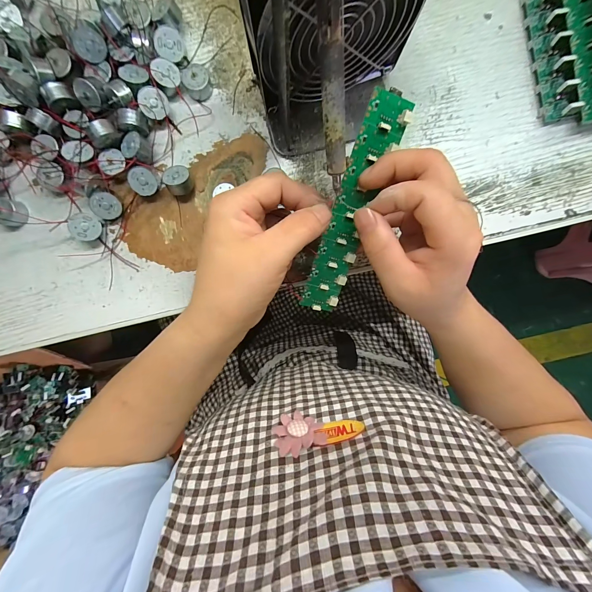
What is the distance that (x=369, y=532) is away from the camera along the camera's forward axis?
0.136 m

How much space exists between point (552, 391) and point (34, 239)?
507 mm

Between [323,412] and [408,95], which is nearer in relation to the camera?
[323,412]

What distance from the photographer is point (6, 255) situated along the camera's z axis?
0.255 m

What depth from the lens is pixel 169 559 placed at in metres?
0.141

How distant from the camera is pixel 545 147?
25.3cm

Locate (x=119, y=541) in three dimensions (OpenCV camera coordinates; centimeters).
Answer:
(-10.7, 14.9, 16.6)

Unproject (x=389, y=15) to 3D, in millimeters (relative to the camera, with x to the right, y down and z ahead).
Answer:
(71, -212, 206)

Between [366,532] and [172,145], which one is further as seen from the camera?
[172,145]

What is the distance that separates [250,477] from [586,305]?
121.5 centimetres

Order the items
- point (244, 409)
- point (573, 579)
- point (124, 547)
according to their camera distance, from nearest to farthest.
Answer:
1. point (573, 579)
2. point (124, 547)
3. point (244, 409)

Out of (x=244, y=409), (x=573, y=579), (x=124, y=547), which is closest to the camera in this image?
(x=573, y=579)

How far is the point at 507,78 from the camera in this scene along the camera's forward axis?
0.817 feet

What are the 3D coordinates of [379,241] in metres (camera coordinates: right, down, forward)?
(0.054, -0.035, 0.178)

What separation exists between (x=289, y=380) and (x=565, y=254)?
108.1 centimetres

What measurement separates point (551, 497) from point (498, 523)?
0.046m

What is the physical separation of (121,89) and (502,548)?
0.395 meters

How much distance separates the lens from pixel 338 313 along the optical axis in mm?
483

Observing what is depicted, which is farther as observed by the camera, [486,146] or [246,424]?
[486,146]

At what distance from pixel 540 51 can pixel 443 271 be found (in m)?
0.248

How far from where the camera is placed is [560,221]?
0.256m

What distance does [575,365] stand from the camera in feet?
3.153

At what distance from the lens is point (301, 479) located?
17.3 cm
